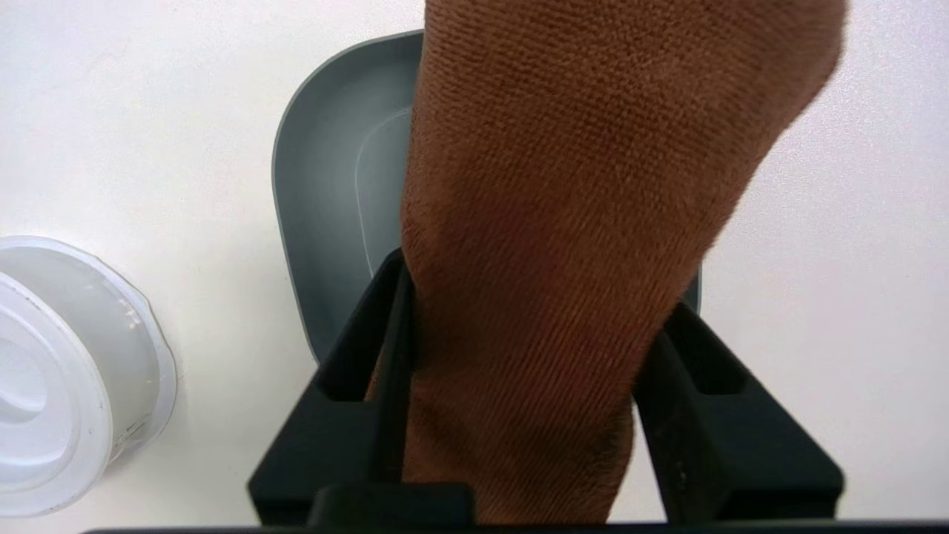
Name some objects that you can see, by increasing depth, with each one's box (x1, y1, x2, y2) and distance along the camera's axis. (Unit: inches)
- gray plastic tray: [273, 31, 423, 360], 6.6 in
- clear plastic container: [0, 237, 176, 516], 6.8 in

